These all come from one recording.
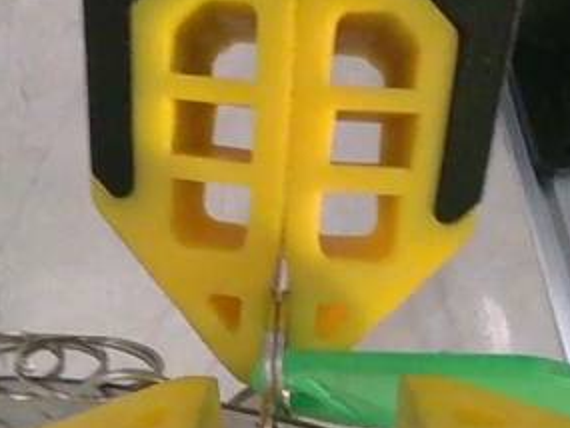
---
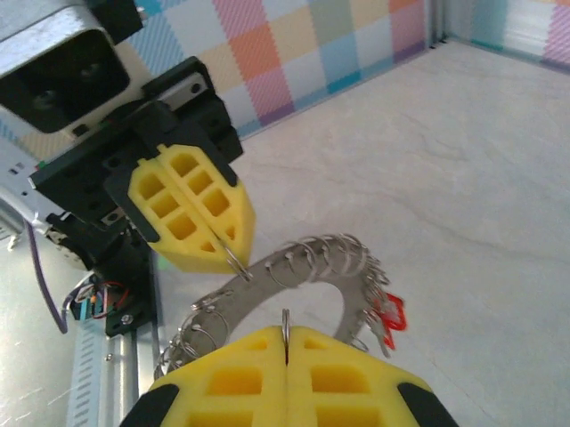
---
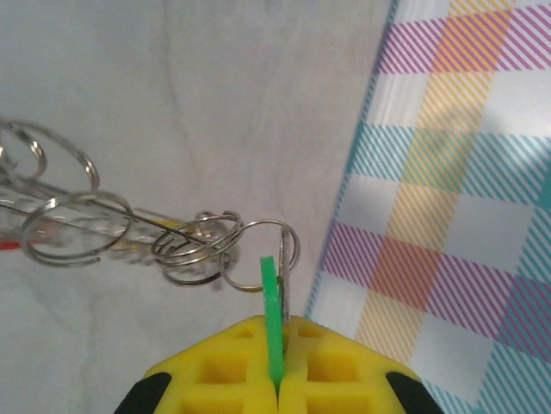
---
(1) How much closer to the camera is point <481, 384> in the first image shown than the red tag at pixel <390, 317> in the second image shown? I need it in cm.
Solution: 10.2
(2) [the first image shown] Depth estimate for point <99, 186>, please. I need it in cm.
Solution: 10.1
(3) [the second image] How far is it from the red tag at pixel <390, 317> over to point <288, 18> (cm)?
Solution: 66.1
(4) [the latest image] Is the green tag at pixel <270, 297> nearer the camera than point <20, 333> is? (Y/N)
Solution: Y
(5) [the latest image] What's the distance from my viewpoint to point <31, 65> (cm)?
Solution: 22.9
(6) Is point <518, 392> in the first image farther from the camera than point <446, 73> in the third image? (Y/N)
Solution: N
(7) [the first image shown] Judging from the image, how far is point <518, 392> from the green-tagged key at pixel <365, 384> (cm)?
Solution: 1.9
